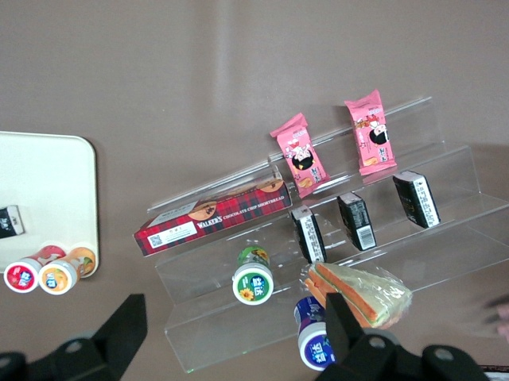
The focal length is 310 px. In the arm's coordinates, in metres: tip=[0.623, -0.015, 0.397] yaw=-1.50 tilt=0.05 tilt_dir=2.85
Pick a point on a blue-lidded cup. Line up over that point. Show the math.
Blue-lidded cup: at (315, 348)
Spot straight below the gripper: (255, 192)
Offset right in the image: about 0.068 m
Offset up in the image: about -0.165 m
Image right, in the arm's axes = (cos(yaw), sin(yaw)) = (cos(-1.50), sin(-1.50)) = (0.071, -0.997)
Image up, in the arm's axes = (-sin(yaw), cos(yaw)) = (0.997, 0.071)
Move = offset right * image right + offset up * image up = 0.068 * (0.071, -0.997) + (-0.165) * (0.997, 0.071) = (-0.160, -0.080) m
New position = tip + move = (0.623, -0.015) + (-0.160, -0.080) = (0.463, -0.095) m
Length of the move = sqrt((-0.160)^2 + (-0.080)^2) = 0.179 m
Lined up before moving (within 0.02 m)? 0.179 >= 0.02, so no
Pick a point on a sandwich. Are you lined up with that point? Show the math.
Sandwich: at (377, 299)
Spot straight below the gripper: (255, 192)
Offset right in the image: about 0.138 m
Offset up in the image: about -0.104 m
Image right, in the arm's axes = (cos(yaw), sin(yaw)) = (cos(-1.50), sin(-1.50)) = (0.071, -0.997)
Image up, in the arm's axes = (-sin(yaw), cos(yaw)) = (0.997, 0.071)
Move = offset right * image right + offset up * image up = 0.138 * (0.071, -0.997) + (-0.104) * (0.997, 0.071) = (-0.094, -0.145) m
New position = tip + move = (0.623, -0.015) + (-0.094, -0.145) = (0.529, -0.160) m
Length of the move = sqrt((-0.094)^2 + (-0.145)^2) = 0.173 m
Lined up (within 0.02 m)? 0.173 >= 0.02, so no
